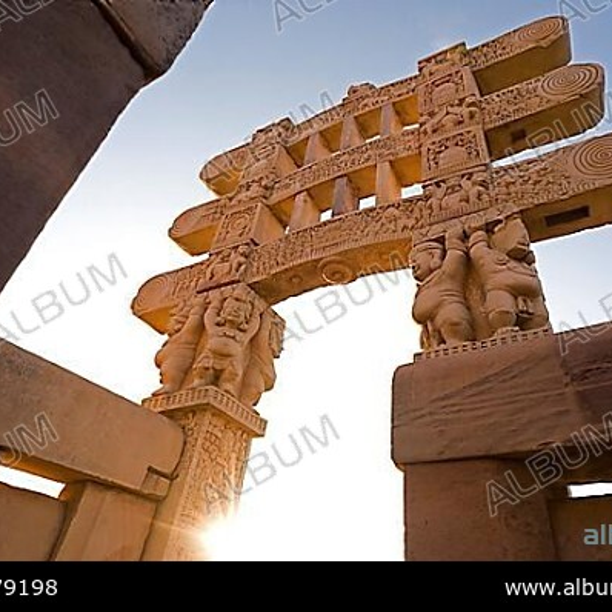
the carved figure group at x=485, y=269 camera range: 4.44 meters
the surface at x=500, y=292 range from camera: 4.20 meters
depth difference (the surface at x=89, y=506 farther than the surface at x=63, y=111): 1.79 meters
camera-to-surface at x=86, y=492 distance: 4.17 meters
